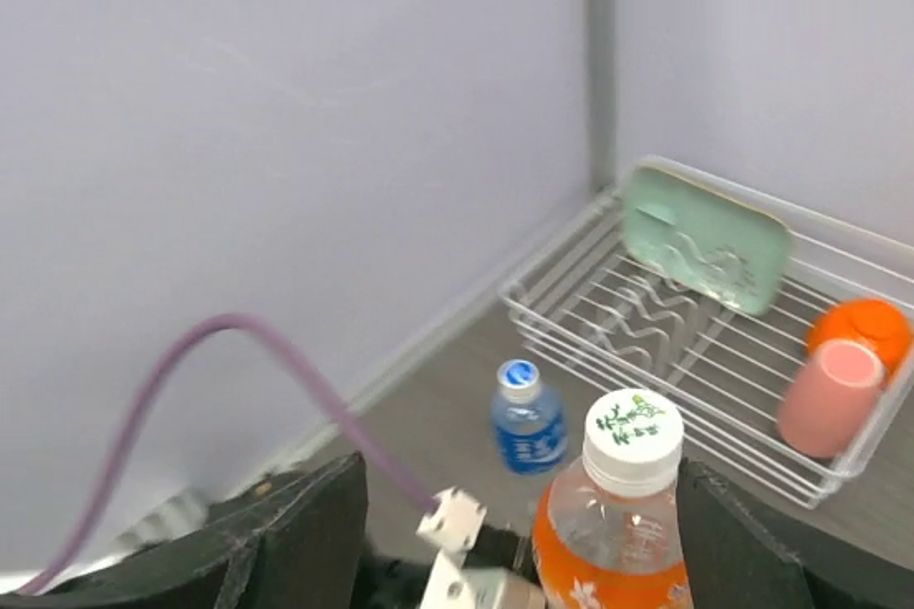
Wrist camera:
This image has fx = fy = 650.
On which side should I place a label so it stays clear of the orange-drink bottle at (613, 575), right or left?
Answer: left
If the camera were level and pointing due south, would the white cap at (634, 429) be toward the west or east?
Answer: west
Which side of the orange-drink bottle at (613, 575) do I nudge, right or left, so it ends up closer to the middle of the image?
Answer: right
Measuring distance in pixels from the image's bottom edge, which of the white cap at (634, 429) or the orange-drink bottle at (613, 575) is farther?
Answer: the white cap
